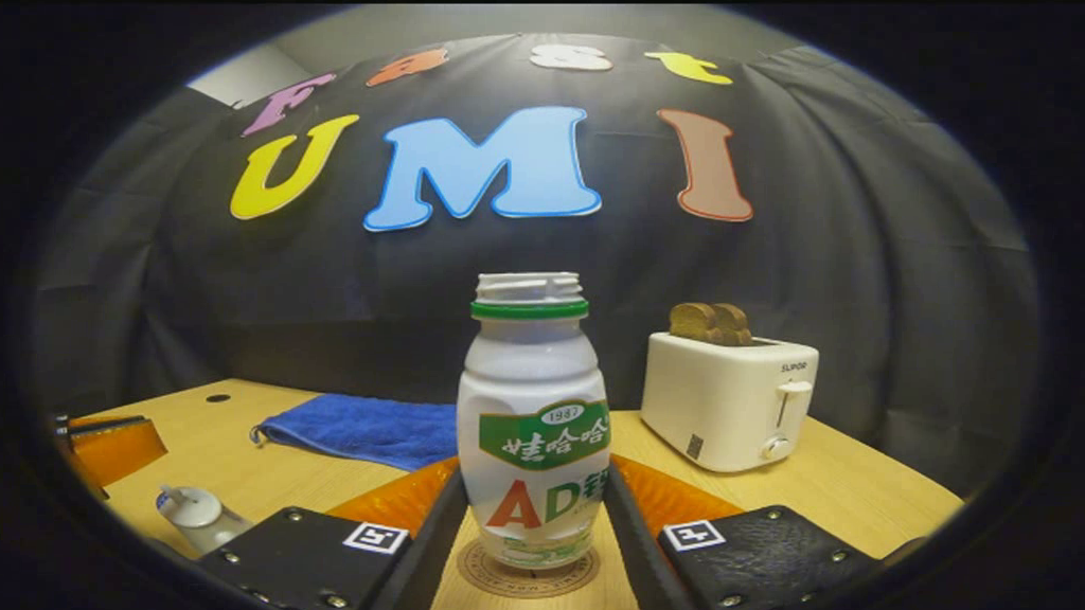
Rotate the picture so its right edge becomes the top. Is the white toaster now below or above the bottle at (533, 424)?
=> Above.
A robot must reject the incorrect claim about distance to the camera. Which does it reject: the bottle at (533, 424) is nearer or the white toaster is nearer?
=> The white toaster is nearer.
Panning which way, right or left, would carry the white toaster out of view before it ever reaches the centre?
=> Left.
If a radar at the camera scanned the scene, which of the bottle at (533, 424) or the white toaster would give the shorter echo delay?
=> The bottle.
